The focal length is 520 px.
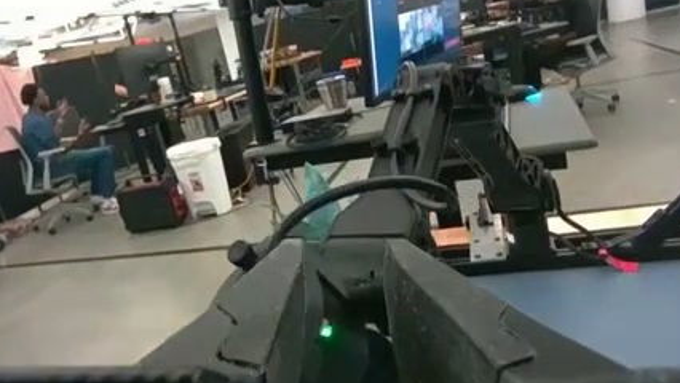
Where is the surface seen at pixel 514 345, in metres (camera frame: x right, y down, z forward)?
(0.021, 0.019, 0.066)

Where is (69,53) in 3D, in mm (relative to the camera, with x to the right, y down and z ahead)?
(-2644, -1348, 4791)

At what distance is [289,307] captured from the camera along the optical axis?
0.08 metres

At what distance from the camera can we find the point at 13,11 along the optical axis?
4.60 meters

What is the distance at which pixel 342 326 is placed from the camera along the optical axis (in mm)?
253

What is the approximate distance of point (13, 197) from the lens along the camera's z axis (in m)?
4.62

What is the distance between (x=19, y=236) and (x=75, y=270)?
157.7cm

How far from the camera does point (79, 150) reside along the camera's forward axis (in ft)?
14.91

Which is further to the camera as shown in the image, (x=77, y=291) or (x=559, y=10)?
(x=559, y=10)

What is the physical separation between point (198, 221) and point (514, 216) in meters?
3.82

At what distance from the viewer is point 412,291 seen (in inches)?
3.46

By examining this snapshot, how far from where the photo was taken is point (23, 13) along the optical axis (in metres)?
4.64

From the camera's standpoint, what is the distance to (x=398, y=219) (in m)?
0.34

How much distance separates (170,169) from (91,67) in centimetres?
126.9

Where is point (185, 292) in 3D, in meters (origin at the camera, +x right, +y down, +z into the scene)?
(-0.911, 0.596, 3.008)

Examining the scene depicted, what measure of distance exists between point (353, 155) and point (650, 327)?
73.9 cm

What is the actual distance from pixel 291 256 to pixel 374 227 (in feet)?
0.79

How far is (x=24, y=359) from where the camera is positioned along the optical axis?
258.6 cm

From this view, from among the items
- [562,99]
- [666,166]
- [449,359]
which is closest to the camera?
[449,359]

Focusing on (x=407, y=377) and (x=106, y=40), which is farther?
(x=106, y=40)

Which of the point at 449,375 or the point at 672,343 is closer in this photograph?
the point at 449,375

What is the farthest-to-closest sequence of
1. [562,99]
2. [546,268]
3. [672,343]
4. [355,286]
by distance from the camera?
1. [562,99]
2. [546,268]
3. [672,343]
4. [355,286]

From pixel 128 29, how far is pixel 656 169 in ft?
14.54
